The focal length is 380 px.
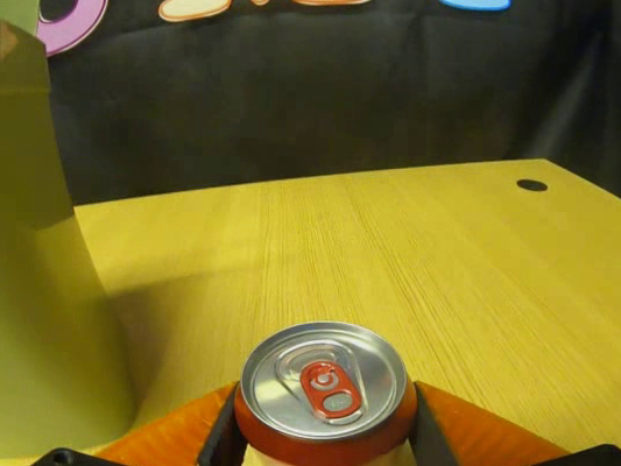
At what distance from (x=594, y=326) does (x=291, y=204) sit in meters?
0.433

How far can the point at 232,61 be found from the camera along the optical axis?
534 mm

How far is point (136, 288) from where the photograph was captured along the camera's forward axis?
14.82 inches

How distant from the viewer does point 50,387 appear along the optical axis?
6.04 inches

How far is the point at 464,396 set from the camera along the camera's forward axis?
8.68 inches

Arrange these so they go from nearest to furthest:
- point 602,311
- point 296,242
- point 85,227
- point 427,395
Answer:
point 427,395, point 602,311, point 296,242, point 85,227

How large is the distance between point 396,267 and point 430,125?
1.243 feet

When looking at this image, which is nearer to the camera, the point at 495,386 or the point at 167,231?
the point at 495,386

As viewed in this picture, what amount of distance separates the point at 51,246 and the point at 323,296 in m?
0.241

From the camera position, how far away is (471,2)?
0.493 meters

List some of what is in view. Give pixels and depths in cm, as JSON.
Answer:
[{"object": "wooden table", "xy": [473, 267], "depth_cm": 36.1}, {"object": "red pop can", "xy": [324, 379], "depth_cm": 11.4}]

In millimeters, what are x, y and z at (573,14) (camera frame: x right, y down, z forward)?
(516, -496, 475)

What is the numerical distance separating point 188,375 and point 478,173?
0.581m

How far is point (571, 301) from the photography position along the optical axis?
0.288 metres

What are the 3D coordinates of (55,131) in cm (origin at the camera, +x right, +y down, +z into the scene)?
(-48.1, -21.2, 55.4)

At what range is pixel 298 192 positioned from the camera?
1.918 feet

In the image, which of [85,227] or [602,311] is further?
[85,227]

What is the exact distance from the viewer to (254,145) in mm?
616
